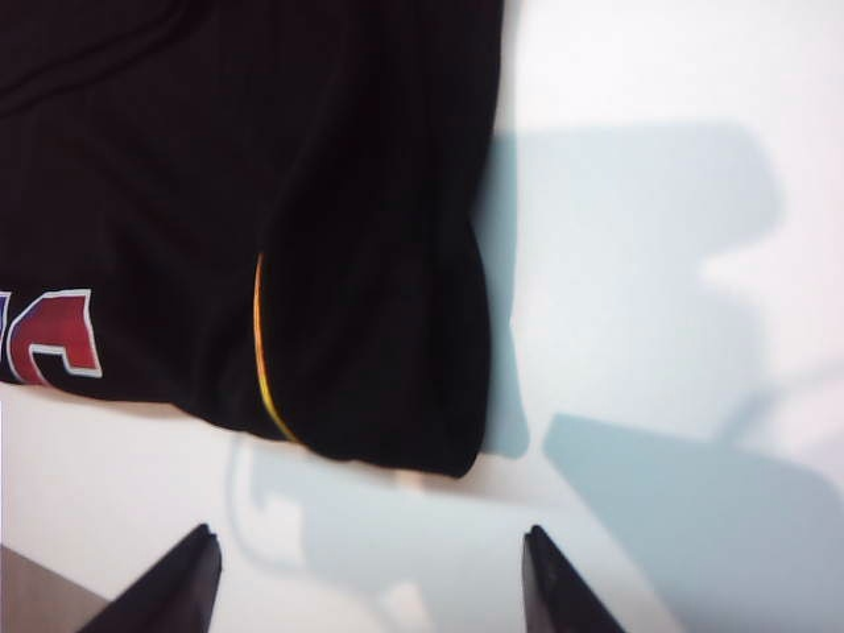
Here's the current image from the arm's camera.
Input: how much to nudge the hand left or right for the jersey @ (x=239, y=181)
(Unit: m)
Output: 0.058 metres left.
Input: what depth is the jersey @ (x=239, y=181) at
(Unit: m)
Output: 0.202 metres.
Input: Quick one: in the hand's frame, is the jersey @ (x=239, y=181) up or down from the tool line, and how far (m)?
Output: 0.014 metres up.
